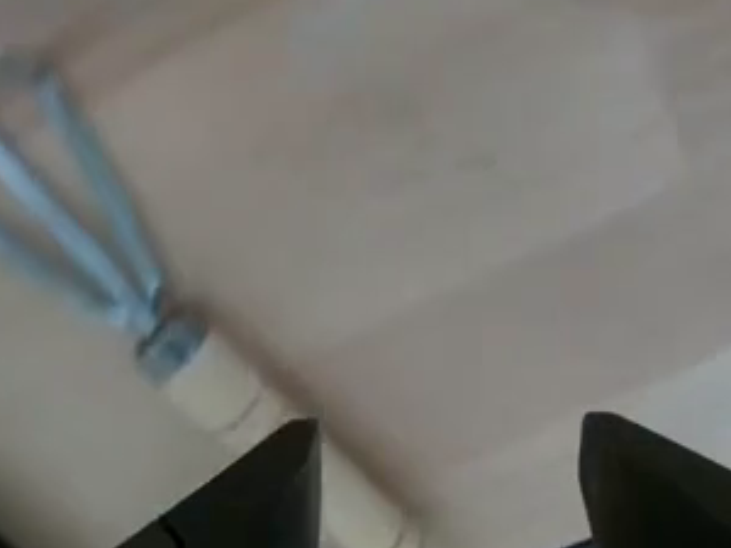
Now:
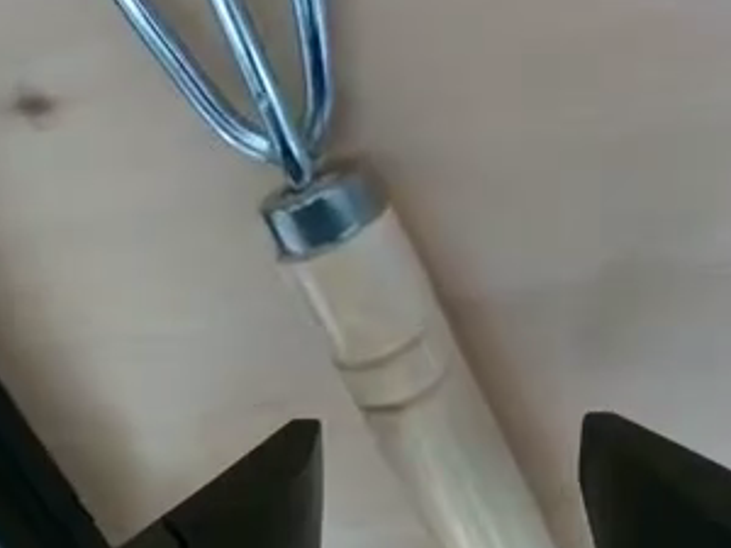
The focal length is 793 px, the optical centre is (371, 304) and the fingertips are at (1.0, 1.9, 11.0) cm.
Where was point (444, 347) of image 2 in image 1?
[276, 400]
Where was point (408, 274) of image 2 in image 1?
[238, 364]
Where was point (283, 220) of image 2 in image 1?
[152, 355]
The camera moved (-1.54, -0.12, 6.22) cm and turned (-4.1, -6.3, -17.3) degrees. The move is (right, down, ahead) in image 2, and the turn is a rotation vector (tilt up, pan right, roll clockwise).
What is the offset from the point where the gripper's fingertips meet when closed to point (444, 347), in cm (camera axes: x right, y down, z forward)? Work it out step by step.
Same point in image 1: (276, 400)
Lens distortion: small
Corrected for the turn = (276, 400) rotated by (4.1, 6.3, 17.3) degrees = (347, 324)
Disparity in x = 347 - 444 = -97 px
Pixels from centre = 347 - 371 = -24 px
Depth = (focal length * move right - pixels from centre * move ahead) / disparity = (793 * (-1.54) - (-24) * 6.22) / (-97) = (-1221.22 - (-149.28)) / (-97) = -1071.94 / (-97) = 11.1 cm
Right of the camera = (x - centre x) * depth / focal length = (444 - 371) * 11.1 / 793 = 1.0 cm
Down from the camera = (y - centre y) * depth / focal length = (347 - 304) * 11.1 / 793 = 0.6 cm
Offset = (right, down, depth) - fingertips = (1.0, 0.6, 11.1) - (1.0, 1.9, 11.0) = (0.0, -1.3, 0.1) cm
Between the fingers? maybe
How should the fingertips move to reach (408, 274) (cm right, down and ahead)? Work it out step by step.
Same point in image 1: (238, 364)
Lens distortion: small
Corrected for the turn = (238, 364) rotated by (4.1, 6.3, 17.3) degrees = (322, 279)
Disparity in x = 322 - 408 = -86 px
Pixels from centre = 322 - 371 = -49 px
Depth = (focal length * move right - pixels from centre * move ahead) / disparity = (793 * (-1.54) - (-49) * 6.22) / (-86) = (-1221.22 - (-304.78)) / (-86) = -916.44 / (-86) = 10.7 cm
Right of the camera = (x - centre x) * depth / focal length = (408 - 371) * 10.7 / 793 = 0.5 cm
Down from the camera = (y - centre y) * depth / focal length = (274 - 304) * 10.7 / 793 = -0.4 cm
Offset = (right, down, depth) - fingertips = (0.5, -0.4, 10.7) - (1.0, 1.9, 11.0) = (-0.5, -2.3, -0.3) cm
Between the fingers? no
